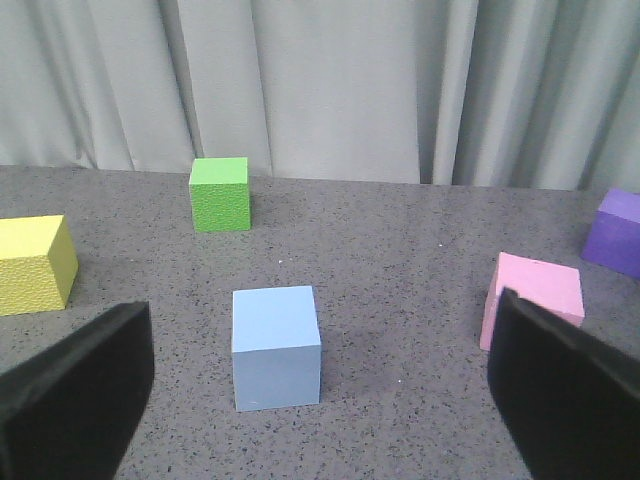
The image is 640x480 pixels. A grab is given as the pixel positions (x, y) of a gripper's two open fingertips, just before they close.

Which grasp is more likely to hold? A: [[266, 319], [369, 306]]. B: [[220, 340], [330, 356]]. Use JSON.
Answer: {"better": "B", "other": "finger_hits_object"}

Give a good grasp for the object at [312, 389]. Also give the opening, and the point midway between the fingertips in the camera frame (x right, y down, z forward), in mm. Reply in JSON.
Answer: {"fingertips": [[219, 351], [330, 342]], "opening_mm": 81, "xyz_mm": [-33, 95, 363]}

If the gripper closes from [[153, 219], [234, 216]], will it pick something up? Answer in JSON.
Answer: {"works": false, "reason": "slips"}

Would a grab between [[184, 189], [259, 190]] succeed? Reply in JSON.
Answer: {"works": true}

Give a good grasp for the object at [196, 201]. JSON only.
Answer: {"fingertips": [[184, 196], [258, 193]]}

